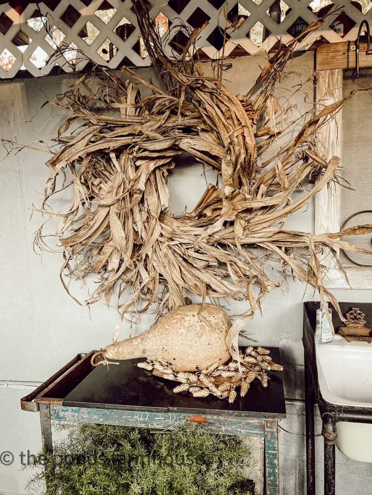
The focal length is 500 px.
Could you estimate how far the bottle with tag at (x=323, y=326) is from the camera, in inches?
78.1 in

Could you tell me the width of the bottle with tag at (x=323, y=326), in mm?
59 mm

